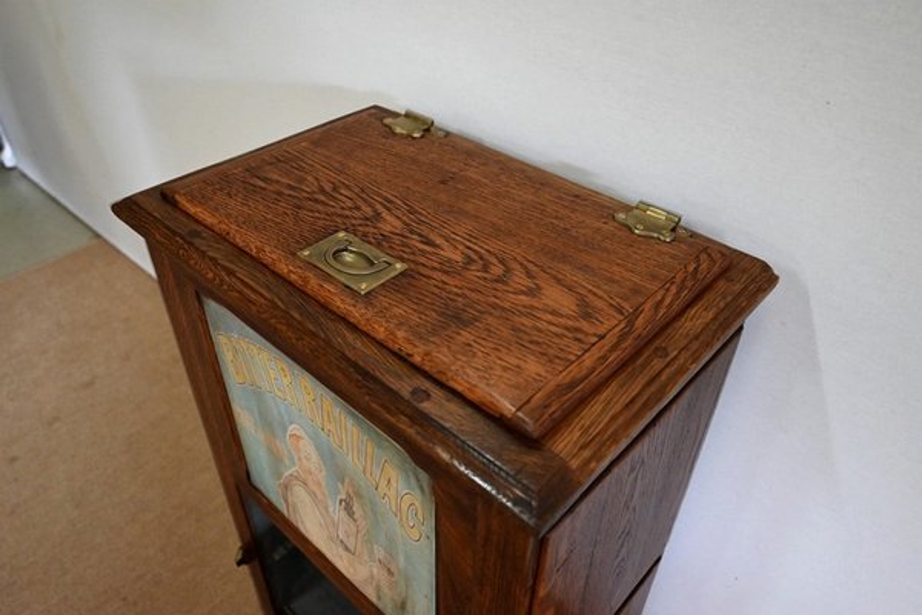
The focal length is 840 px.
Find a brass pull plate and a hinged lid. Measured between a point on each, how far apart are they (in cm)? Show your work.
Brass pull plate: pixel (352, 262), depth ≈ 54.5 cm
Hinged lid: pixel (464, 255), depth ≈ 55.8 cm
Difference in the image plane ≈ 7.3 cm
Depth difference = 55.8 - 54.5 = 1.3 cm
Straight-line distance = √(difference in the image plane² + depth difference²) = √(7.3² + 1.3²) = 7.4 cm
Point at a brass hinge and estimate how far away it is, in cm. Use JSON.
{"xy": [652, 222], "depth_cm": 59.4}
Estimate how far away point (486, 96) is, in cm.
70.8
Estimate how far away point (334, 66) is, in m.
0.836
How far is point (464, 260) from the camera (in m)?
0.554
